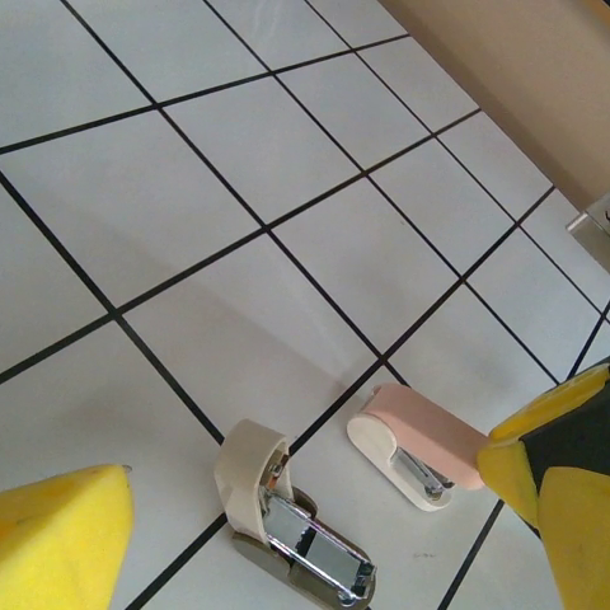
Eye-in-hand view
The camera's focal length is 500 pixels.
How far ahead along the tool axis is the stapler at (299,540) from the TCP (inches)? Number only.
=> 2.6
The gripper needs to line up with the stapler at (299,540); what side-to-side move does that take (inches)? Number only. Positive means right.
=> -0.5
